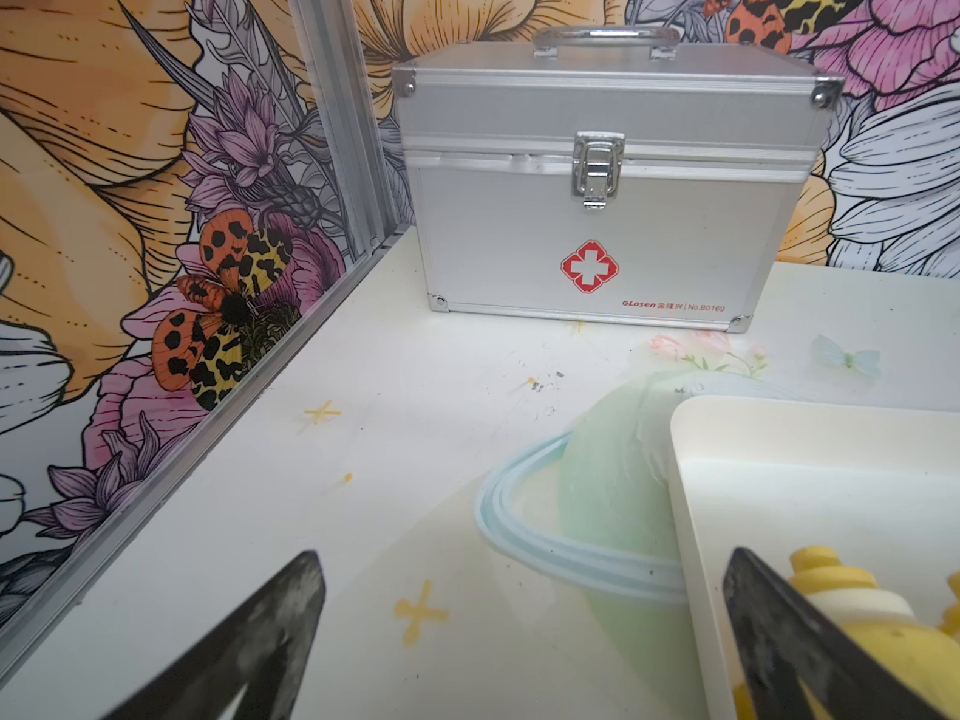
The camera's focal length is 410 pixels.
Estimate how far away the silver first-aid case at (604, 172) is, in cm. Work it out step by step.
Real size: about 24.4 cm
Edge pixels: (405, 158), (801, 187)
Apparent size = sqrt((801 - 405)^2 + (187 - 158)^2) = 397 px
Depth = focal length * real size / apparent size = 410 * 24.4 / 397 = 25.2 cm
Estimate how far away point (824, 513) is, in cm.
20.8
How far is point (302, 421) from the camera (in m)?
0.255
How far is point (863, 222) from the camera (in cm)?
38.8
